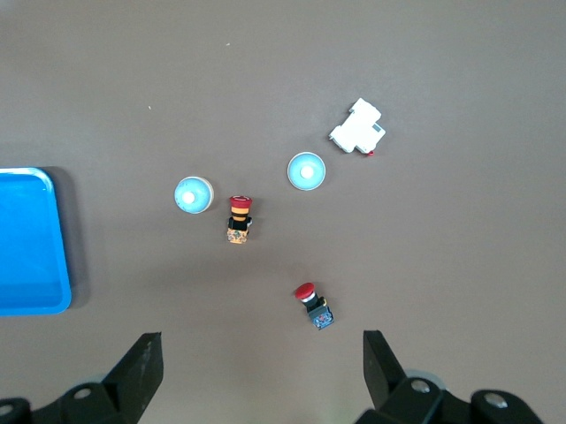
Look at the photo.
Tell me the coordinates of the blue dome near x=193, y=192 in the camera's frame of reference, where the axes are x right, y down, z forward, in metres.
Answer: (-0.149, -0.035, 0.555)
